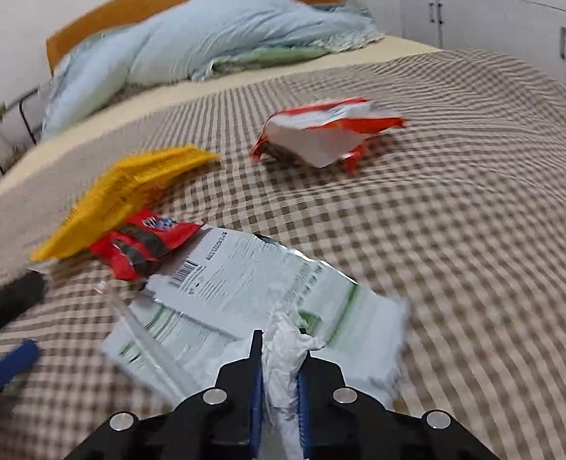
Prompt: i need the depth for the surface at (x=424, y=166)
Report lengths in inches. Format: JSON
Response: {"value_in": 9.7}

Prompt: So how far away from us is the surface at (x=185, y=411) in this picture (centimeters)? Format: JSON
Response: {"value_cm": 6.5}

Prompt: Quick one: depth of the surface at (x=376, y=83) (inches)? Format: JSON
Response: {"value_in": 17.8}

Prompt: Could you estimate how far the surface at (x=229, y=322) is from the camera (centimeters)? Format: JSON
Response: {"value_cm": 16.2}

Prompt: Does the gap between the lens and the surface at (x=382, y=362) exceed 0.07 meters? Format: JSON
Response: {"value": true}

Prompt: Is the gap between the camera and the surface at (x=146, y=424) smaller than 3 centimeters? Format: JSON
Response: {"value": false}

